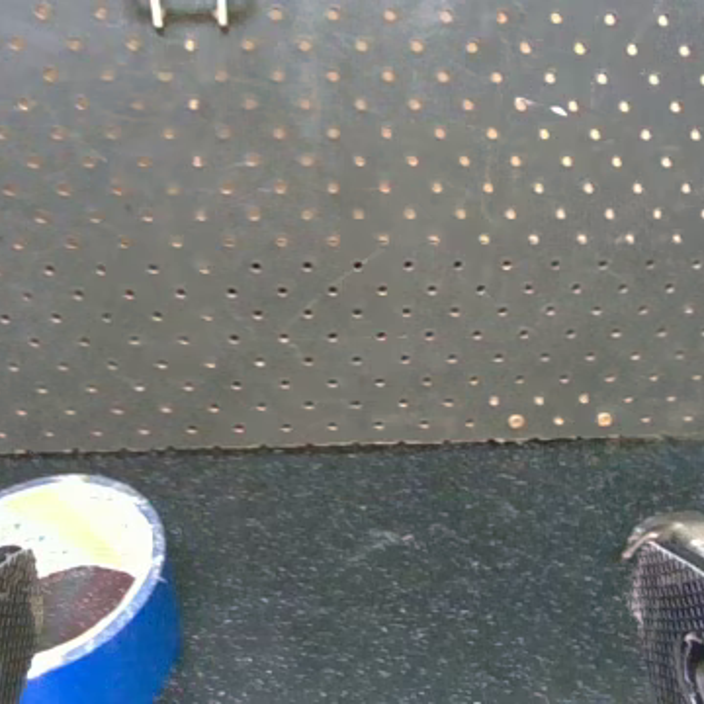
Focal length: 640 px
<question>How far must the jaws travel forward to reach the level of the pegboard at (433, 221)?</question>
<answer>240 mm</answer>
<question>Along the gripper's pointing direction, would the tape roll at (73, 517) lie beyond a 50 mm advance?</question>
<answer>Yes</answer>
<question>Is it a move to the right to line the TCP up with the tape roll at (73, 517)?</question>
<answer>No</answer>
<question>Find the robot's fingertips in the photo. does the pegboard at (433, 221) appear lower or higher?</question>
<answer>Higher</answer>
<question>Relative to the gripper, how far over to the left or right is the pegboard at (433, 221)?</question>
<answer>43 mm to the right</answer>
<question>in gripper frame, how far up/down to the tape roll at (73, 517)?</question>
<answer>111 mm down</answer>
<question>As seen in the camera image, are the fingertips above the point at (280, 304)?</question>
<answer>No</answer>
